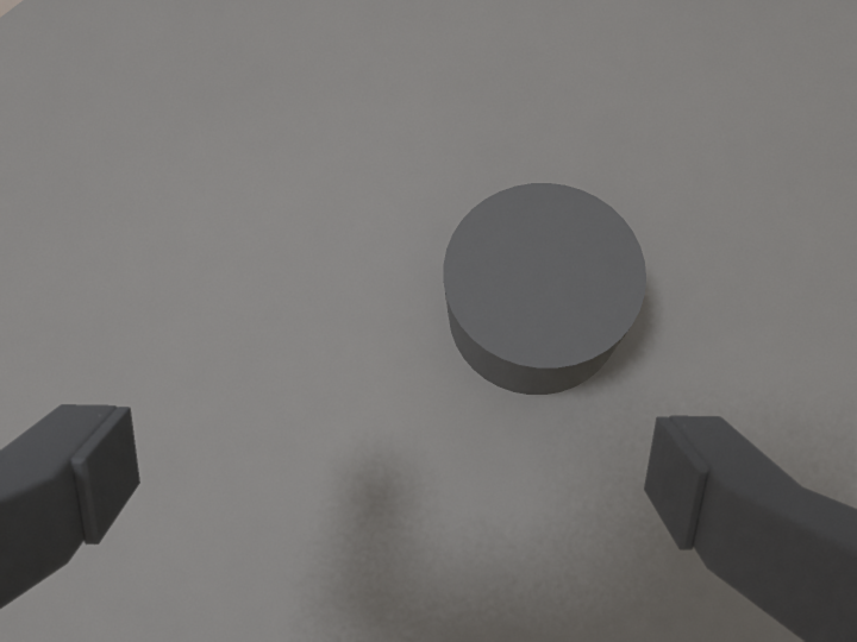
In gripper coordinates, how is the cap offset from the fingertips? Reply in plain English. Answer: Head 3.6 cm right, 0.5 cm up and 7.0 cm forward.
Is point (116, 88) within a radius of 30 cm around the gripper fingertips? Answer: yes
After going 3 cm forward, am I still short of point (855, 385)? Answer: yes
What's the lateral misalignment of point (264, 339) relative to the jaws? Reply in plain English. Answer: 4.3 cm left, more or less.
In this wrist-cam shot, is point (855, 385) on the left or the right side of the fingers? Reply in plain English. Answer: Right, judging by the image.
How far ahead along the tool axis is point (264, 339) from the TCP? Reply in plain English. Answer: 10.0 cm forward.
